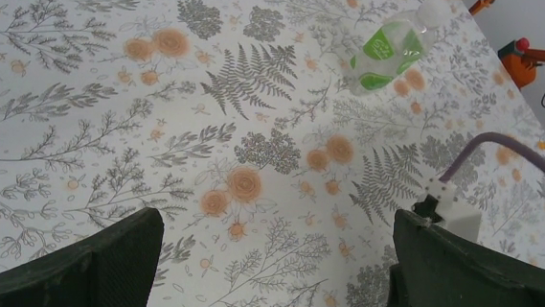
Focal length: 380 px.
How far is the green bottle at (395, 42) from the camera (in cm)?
49.0
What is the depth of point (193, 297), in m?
0.37
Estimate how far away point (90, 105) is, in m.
0.39
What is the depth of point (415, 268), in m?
0.12
